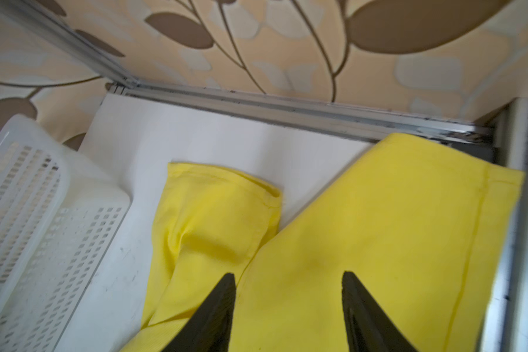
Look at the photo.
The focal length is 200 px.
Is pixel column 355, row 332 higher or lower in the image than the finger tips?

lower

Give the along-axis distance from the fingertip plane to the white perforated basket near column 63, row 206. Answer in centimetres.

13.2 cm

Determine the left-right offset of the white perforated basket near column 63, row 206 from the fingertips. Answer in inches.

10.6 in left

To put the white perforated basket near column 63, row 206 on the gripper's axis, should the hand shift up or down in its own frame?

down

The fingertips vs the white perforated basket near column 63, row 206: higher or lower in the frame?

lower

